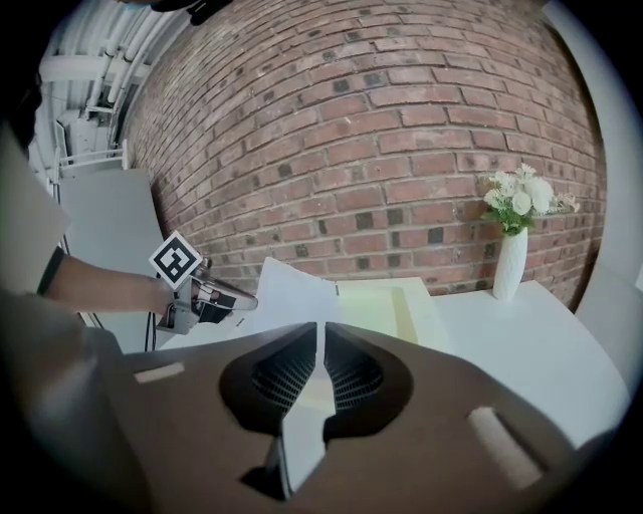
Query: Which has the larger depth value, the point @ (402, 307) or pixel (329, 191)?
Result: Pixel (329, 191).
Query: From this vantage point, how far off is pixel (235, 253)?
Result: 54.2 cm.
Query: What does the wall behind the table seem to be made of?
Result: Reddish bricks and mortar
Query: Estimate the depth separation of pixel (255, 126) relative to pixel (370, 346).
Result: 28.1 cm.
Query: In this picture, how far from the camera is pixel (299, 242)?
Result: 44.4 cm.
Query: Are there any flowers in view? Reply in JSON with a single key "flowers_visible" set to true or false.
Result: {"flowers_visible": true}
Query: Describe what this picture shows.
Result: A wide-angle view from a gripper shows a white table with papers and a white vase of flowers by a brick wall, while a person's arm reaches in from the left near a device with a black-and-white square marker.
